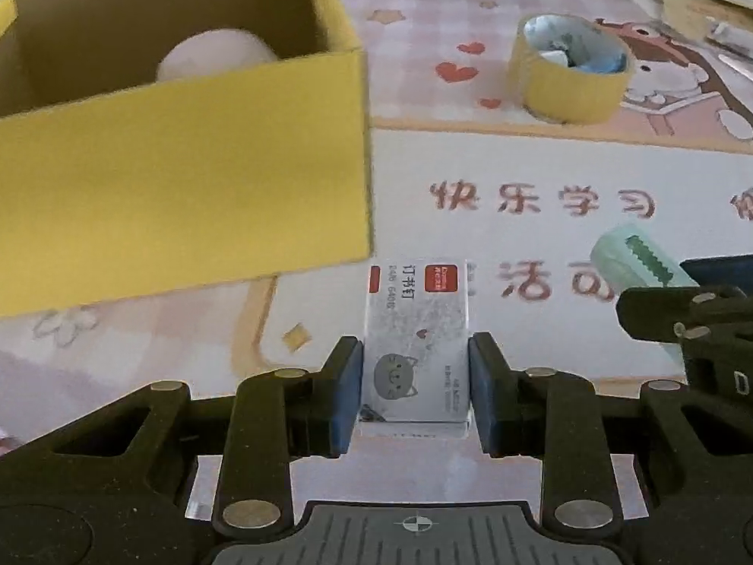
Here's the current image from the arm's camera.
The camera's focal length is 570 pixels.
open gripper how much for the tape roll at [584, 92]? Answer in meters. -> 0.085 meters
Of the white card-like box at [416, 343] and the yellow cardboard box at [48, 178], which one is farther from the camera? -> the yellow cardboard box
